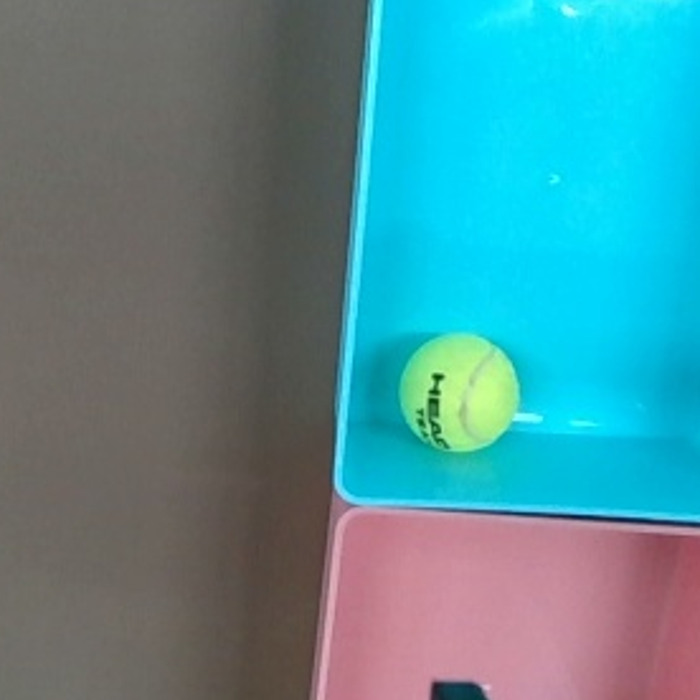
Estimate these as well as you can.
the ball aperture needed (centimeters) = 6.6
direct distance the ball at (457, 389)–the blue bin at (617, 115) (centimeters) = 17.9
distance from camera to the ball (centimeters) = 54.7
